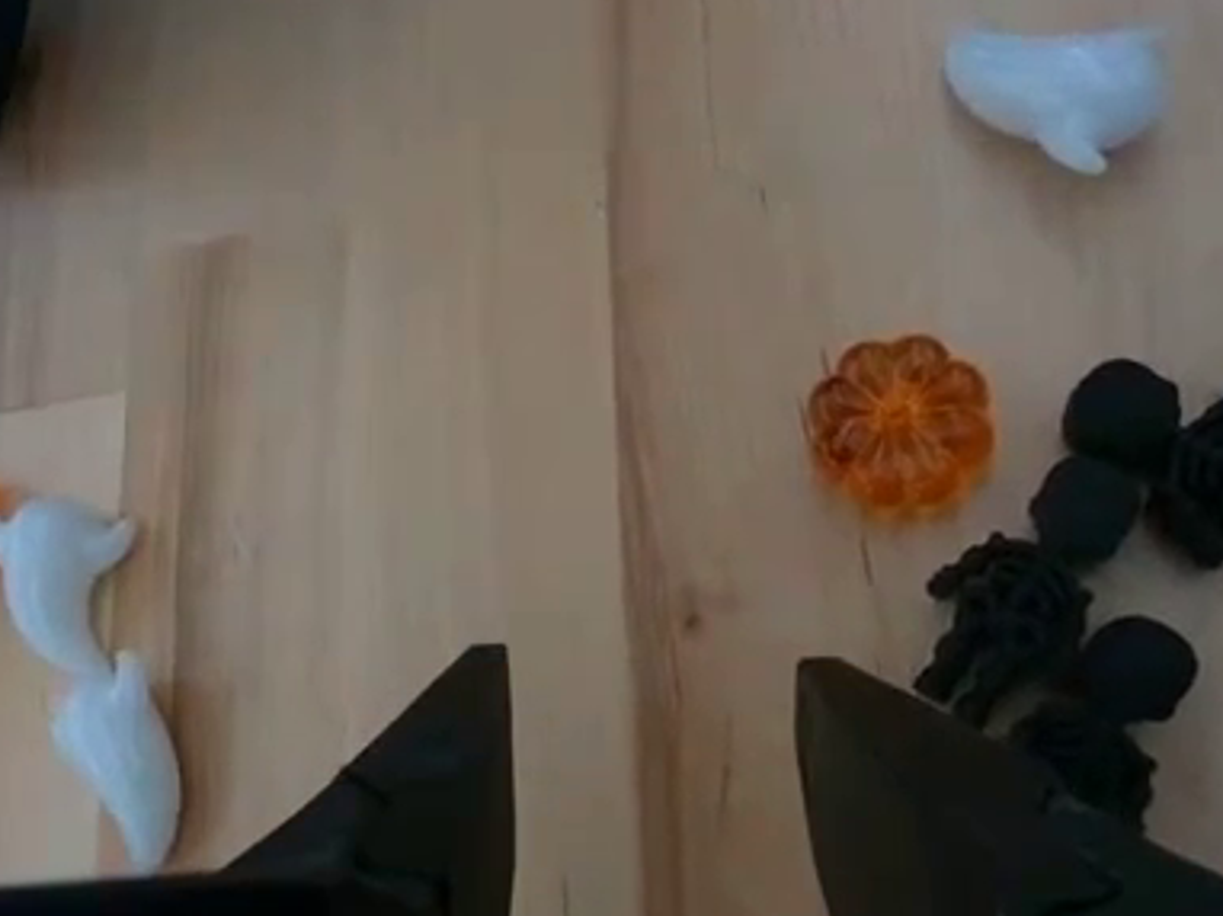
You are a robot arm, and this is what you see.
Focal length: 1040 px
[request] Confirm or deny: the pumpkin is wider than 5 centimetres.
(a) No (b) Yes
[reply] a
[request] What's the camera depth reading for the pumpkin?
(a) 13.0 centimetres (b) 53.9 centimetres (c) 26.5 centimetres
[reply] a
